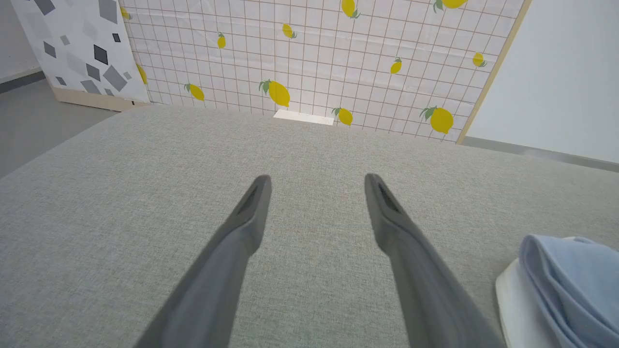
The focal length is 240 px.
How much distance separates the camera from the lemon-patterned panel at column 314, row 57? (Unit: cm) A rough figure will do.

76 centimeters.

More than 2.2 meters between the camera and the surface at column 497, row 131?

No.

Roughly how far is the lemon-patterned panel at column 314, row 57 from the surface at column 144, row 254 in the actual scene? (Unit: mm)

725 millimeters.

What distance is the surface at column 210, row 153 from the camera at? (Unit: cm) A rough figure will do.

30 centimeters.

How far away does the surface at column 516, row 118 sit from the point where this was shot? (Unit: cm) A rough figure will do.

94 centimeters.

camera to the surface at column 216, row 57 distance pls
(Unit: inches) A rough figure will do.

32 inches.

